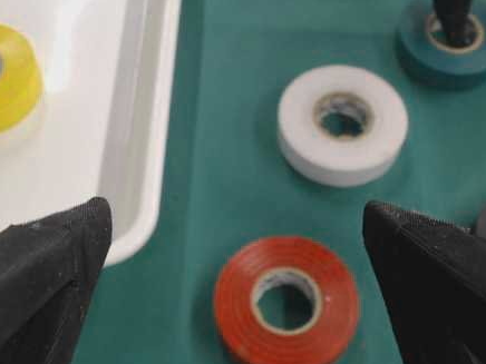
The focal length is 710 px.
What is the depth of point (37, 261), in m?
0.117
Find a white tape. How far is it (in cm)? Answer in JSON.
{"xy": [353, 154], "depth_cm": 40.6}
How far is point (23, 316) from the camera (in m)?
0.113
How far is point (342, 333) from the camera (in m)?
0.354
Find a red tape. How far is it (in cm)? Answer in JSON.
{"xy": [279, 354], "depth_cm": 34.7}
